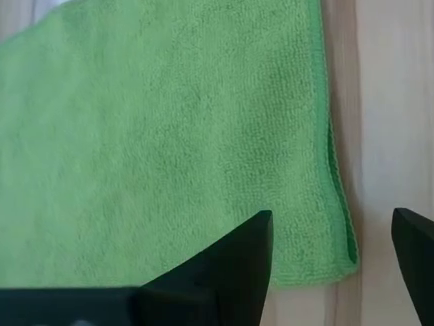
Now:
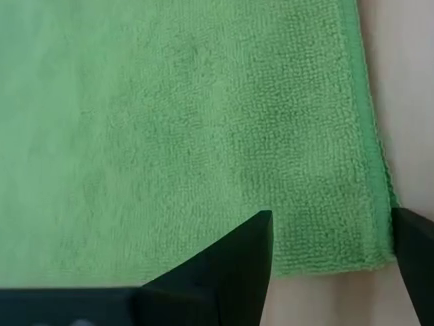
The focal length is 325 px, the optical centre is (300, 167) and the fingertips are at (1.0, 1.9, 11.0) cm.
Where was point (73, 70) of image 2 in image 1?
[96, 108]
